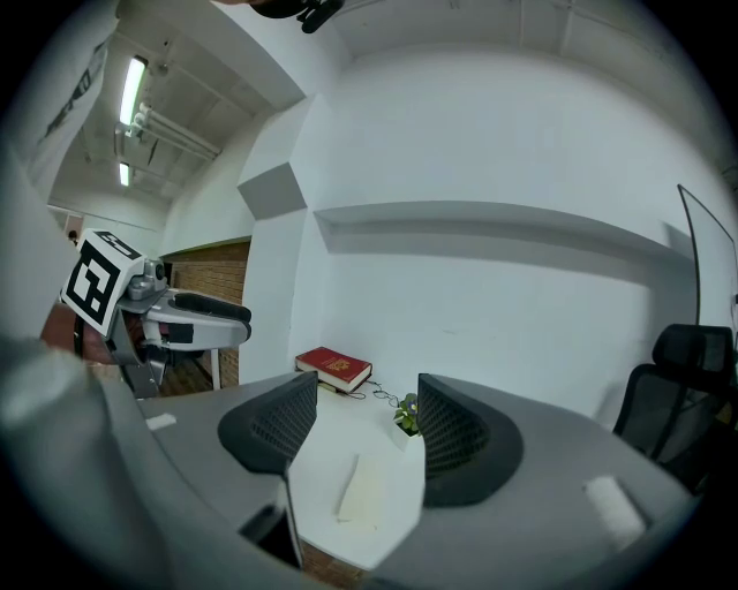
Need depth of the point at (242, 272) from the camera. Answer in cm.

111.2 cm

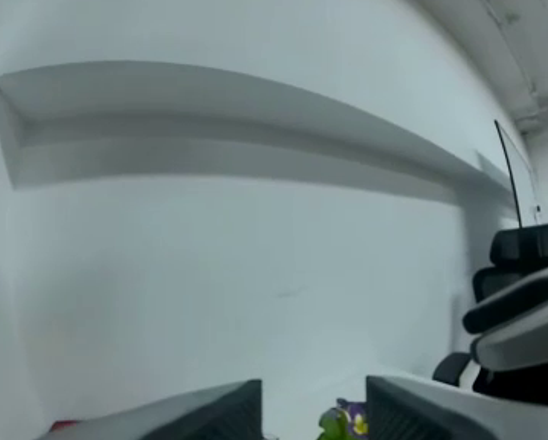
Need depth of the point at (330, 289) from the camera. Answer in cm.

55.9 cm

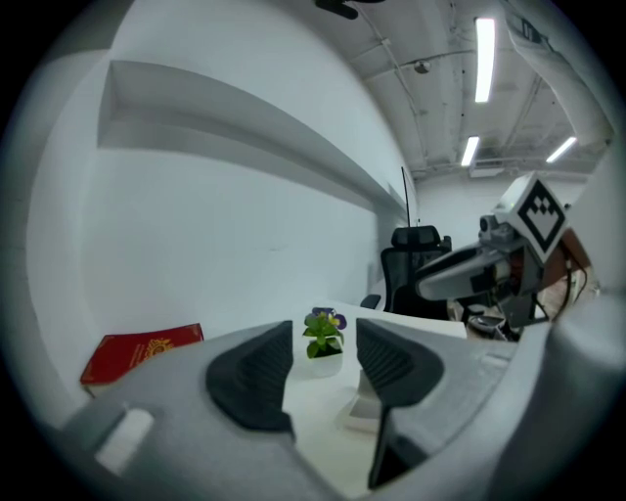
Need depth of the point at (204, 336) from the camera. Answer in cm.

32.3 cm

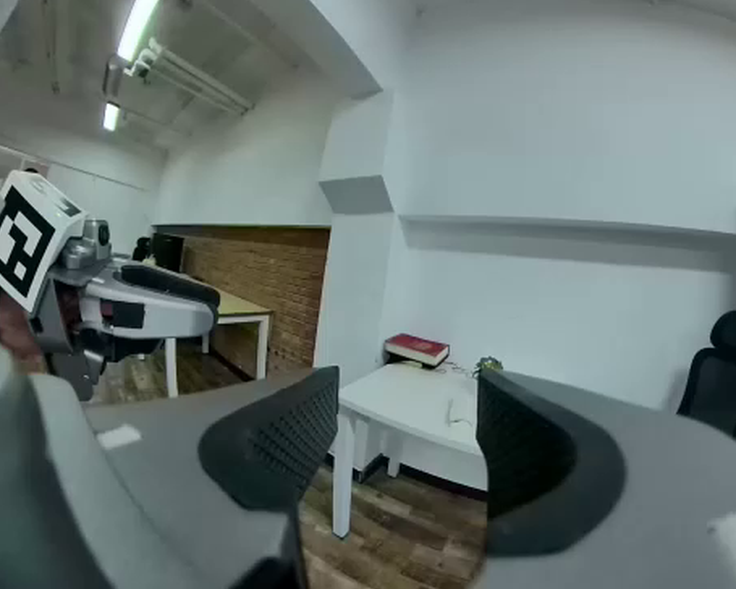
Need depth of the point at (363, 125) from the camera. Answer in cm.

104.4 cm

